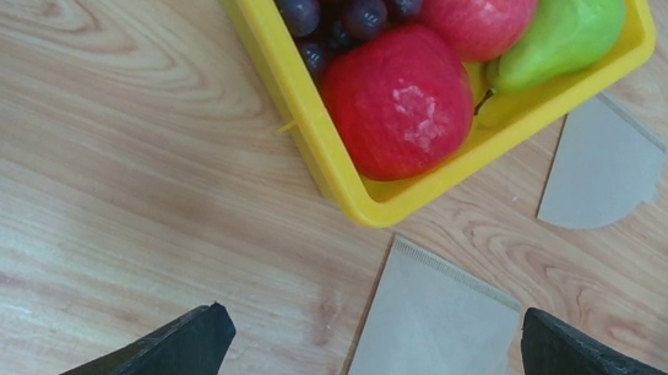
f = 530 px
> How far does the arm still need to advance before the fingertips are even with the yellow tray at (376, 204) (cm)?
Looks like 9.4 centimeters.
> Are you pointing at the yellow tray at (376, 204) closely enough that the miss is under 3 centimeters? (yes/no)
No.
